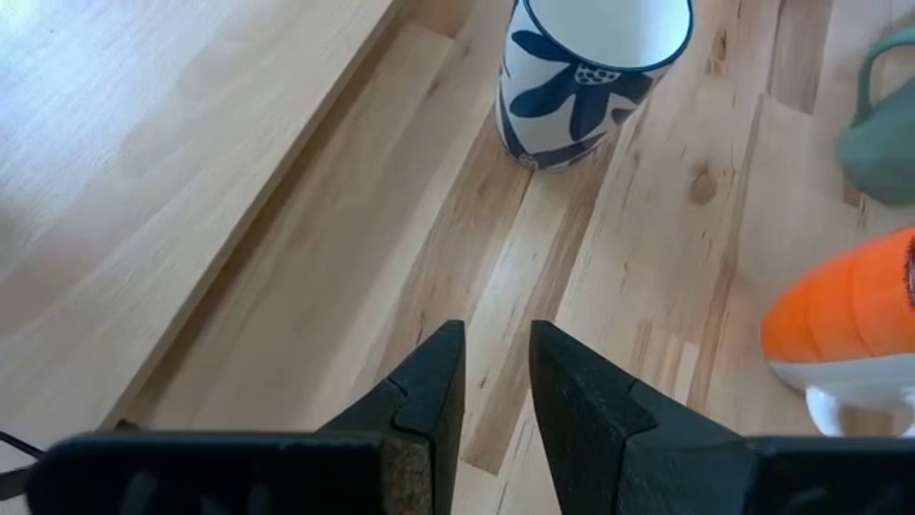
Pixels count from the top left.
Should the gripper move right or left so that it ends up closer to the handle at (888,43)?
Right
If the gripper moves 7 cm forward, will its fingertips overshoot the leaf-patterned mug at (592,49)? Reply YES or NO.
NO
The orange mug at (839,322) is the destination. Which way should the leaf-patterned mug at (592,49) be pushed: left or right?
Right
